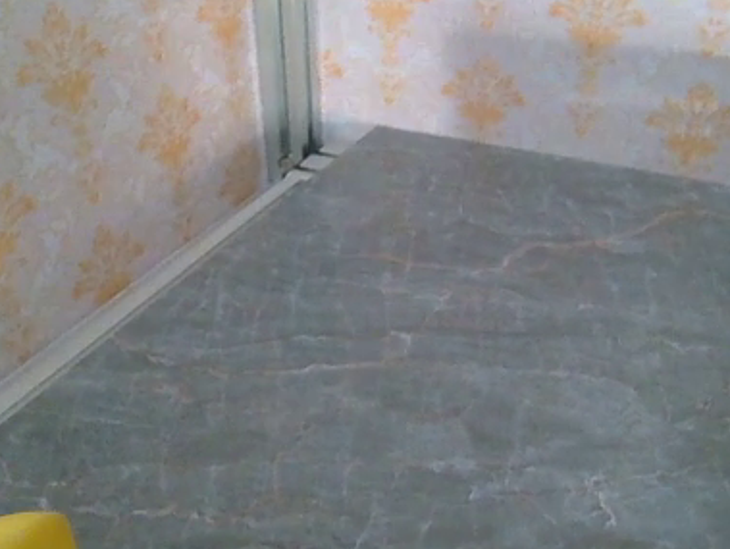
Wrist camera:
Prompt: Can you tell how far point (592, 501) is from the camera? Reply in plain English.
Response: Somewhere near 0.259 meters.

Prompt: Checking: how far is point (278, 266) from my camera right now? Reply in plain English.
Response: 0.400 meters or so.

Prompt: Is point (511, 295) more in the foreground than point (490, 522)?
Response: no

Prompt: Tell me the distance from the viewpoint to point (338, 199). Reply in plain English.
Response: Its depth is about 0.467 meters.

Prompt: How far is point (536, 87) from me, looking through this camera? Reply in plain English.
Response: Roughly 0.508 meters from the viewpoint.

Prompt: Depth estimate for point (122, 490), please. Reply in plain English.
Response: Maybe 0.273 meters.

